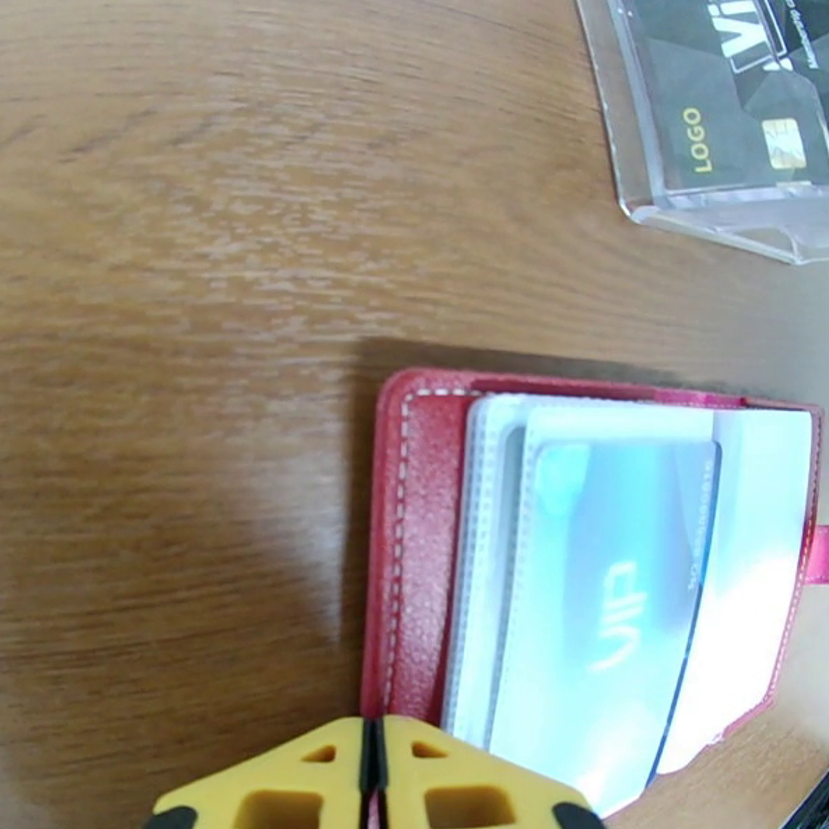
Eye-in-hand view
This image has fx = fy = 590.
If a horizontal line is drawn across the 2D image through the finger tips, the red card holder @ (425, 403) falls above it.
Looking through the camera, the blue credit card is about 0.097 metres away.
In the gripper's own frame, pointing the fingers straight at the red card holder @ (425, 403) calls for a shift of 0.003 metres right and 0.050 metres up.
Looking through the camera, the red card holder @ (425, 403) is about 0.085 metres away.
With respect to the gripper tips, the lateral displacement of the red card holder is 0.003 metres right.
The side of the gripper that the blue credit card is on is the right.
